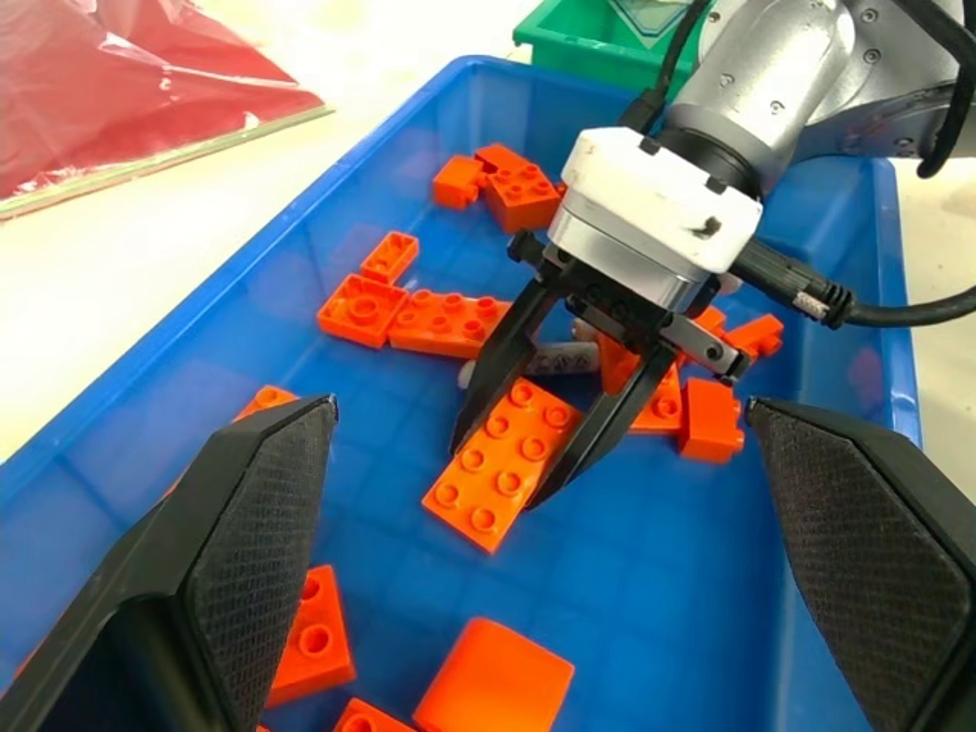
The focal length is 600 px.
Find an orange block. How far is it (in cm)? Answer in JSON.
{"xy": [482, 488], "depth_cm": 20.6}
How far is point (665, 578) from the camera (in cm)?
19.8
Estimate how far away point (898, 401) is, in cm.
18.5
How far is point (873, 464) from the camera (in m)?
0.071
